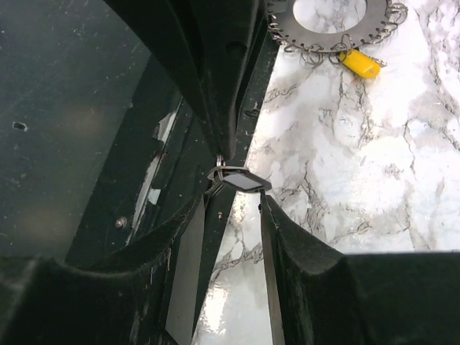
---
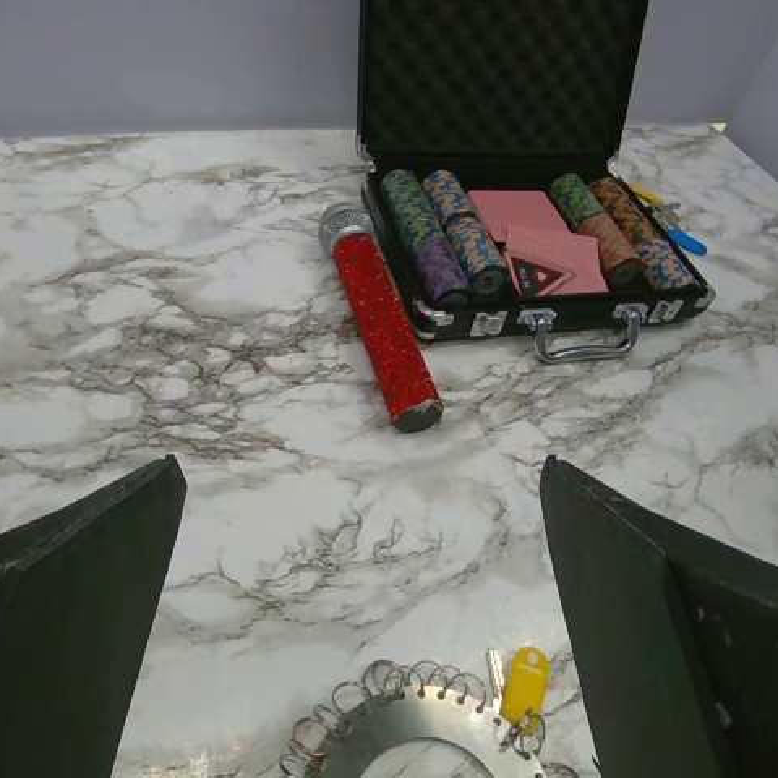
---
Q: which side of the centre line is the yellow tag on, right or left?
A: right
